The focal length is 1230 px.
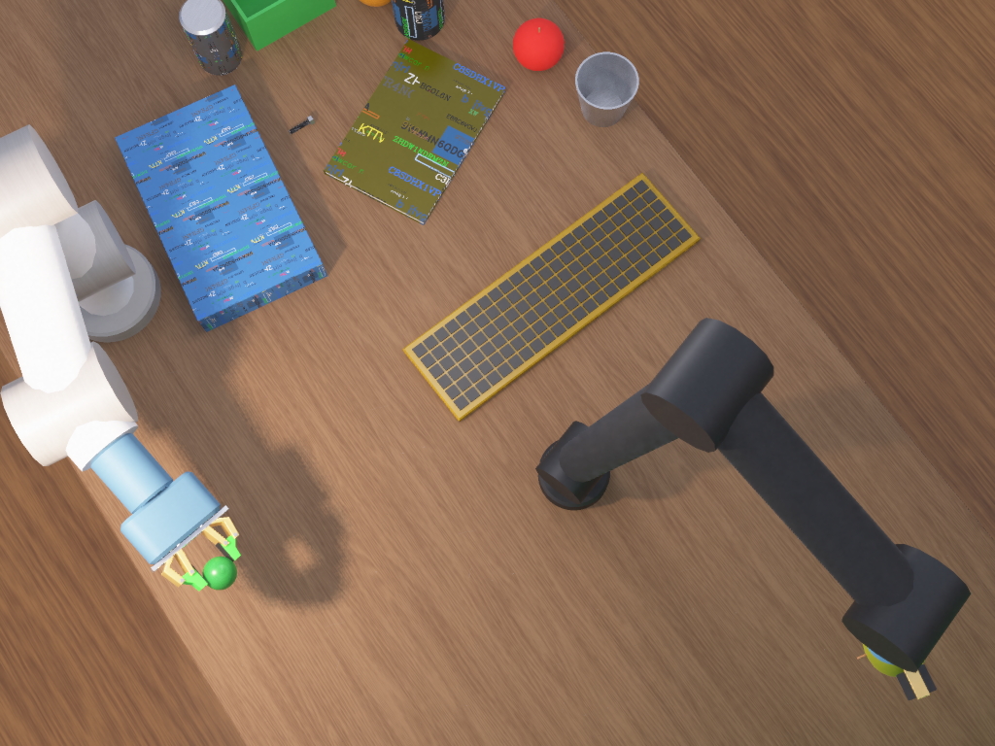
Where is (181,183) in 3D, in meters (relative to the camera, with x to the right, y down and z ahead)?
(-0.448, -0.269, 1.746)

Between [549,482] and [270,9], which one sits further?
[270,9]

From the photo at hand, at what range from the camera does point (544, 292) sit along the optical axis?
1734mm

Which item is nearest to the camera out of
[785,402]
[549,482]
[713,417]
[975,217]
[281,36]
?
[713,417]

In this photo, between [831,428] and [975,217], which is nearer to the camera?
[831,428]

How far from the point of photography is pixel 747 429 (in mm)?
971

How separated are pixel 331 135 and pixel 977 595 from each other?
1.11 metres

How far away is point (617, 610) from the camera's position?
1.63 m

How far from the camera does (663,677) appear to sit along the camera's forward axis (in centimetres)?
160.9

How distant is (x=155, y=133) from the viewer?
5.796 feet

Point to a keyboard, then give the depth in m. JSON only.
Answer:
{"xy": [550, 296], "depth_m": 1.732}

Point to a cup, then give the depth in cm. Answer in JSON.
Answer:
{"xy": [605, 87], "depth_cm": 182.8}

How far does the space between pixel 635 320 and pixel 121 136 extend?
2.560 ft

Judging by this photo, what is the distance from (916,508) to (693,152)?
1.21 meters

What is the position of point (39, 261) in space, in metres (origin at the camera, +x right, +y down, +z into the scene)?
(-0.504, -0.122, 1.356)

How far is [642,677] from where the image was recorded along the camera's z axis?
5.281 ft

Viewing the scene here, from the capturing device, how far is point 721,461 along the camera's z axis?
1685 millimetres

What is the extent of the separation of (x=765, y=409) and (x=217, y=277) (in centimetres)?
95.9

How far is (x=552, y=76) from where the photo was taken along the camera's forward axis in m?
1.84
